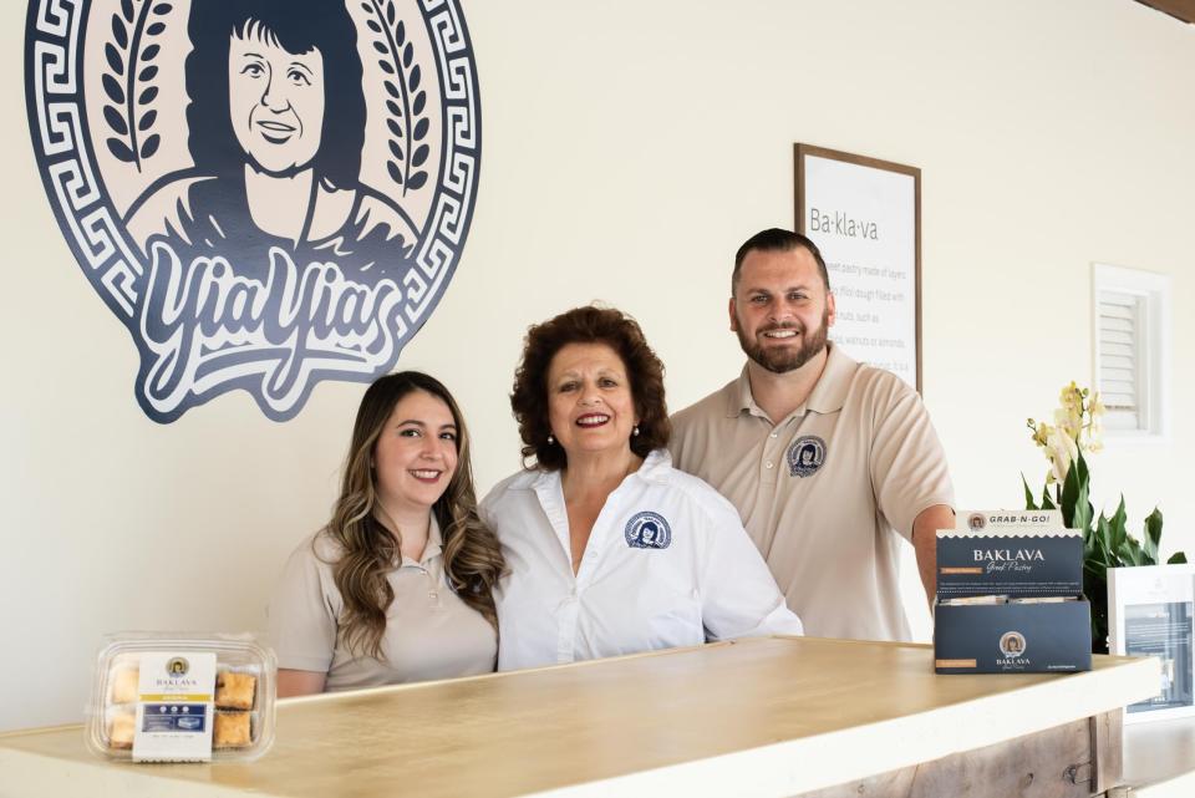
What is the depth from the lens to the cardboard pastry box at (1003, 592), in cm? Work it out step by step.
Edges: (1012, 511), (1012, 674)
Actual size across the view ≈ 24.5 cm
Apparent size = 674 - 511 = 163 px
Focal length ≈ 1340 px
Depth = focal length × actual size / apparent size = 1340 × 24.5 / 163 = 201.4 cm
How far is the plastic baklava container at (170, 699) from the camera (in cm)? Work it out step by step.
Edges: (91, 700), (276, 700)
Actual size across the view ≈ 18.4 cm
Apparent size = 276 - 91 = 185 px
Depth = focal length × actual size / apparent size = 1340 × 18.4 / 185 = 133.3 cm
